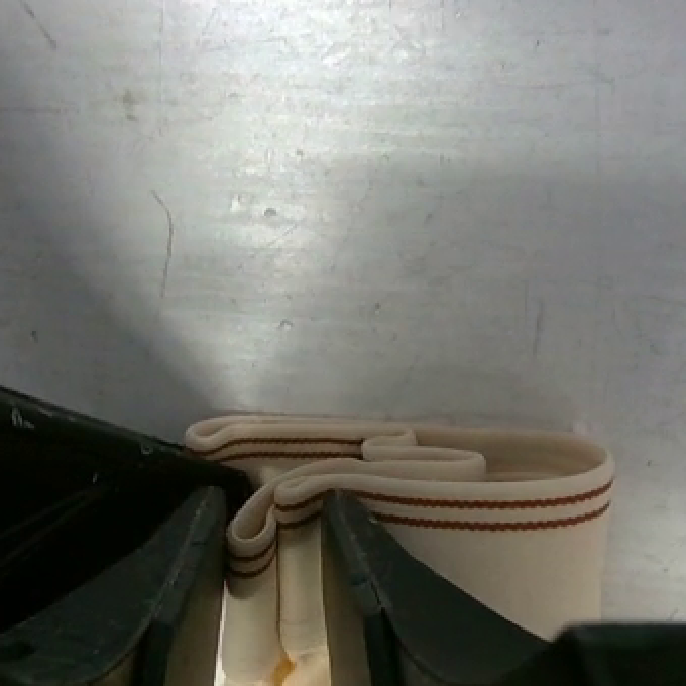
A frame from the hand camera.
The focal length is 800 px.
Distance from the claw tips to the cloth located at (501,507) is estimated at 4.4 cm.
